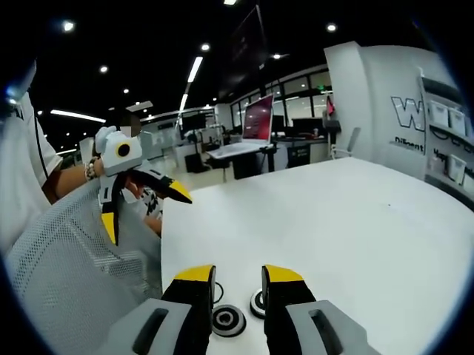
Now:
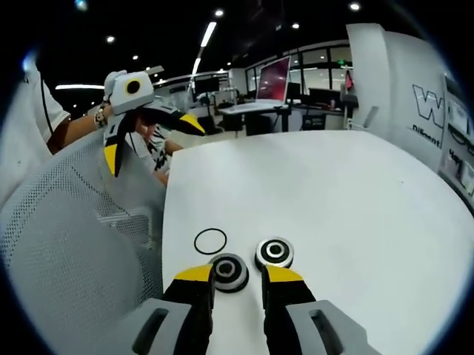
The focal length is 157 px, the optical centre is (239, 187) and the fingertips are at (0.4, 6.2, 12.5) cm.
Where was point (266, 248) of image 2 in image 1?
[260, 298]
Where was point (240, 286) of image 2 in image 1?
[238, 331]
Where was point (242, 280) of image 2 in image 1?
[240, 326]
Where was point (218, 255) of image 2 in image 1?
[217, 306]
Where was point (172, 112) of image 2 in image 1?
[161, 177]
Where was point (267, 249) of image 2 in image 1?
[260, 298]
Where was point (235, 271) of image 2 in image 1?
[233, 319]
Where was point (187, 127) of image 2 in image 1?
[176, 195]
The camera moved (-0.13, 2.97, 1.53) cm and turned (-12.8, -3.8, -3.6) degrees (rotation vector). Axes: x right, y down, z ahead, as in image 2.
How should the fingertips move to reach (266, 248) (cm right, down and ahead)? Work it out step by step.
Match in image 1: (260, 298)
Lens distortion: too large to triangulate
Estimated depth: about 15.4 cm
Right of the camera: about 2.9 cm
Down from the camera: about 6.5 cm
Offset = (right, down, depth) - fingertips = (2.9, 6.5, 15.4) - (0.4, 6.2, 12.5) = (2.5, 0.3, 2.9) cm
Between the fingers? no
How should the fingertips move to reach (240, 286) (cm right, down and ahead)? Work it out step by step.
Match in image 1: (238, 331)
Lens distortion: too large to triangulate
Estimated depth: about 12.9 cm
Right of the camera: about 0.1 cm
Down from the camera: about 9.5 cm
Offset = (right, down, depth) - fingertips = (0.1, 9.5, 12.9) - (0.4, 6.2, 12.5) = (-0.3, 3.3, 0.4) cm
Between the fingers? no
